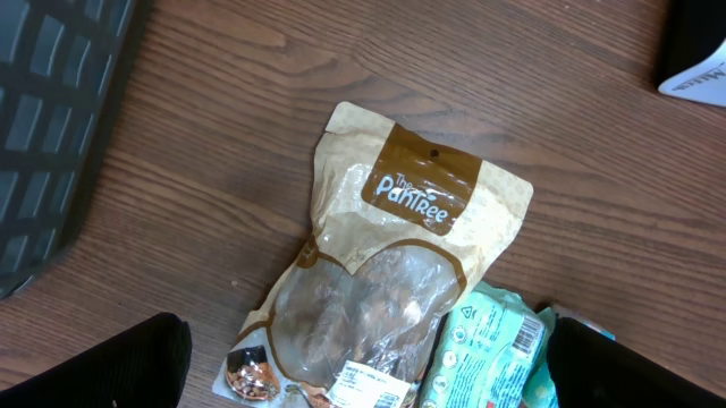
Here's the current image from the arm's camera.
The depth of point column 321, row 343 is 24.4 cm.
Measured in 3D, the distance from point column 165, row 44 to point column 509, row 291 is 31.5 cm.
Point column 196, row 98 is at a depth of 26.4 cm.
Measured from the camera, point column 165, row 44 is 26.0 cm away.
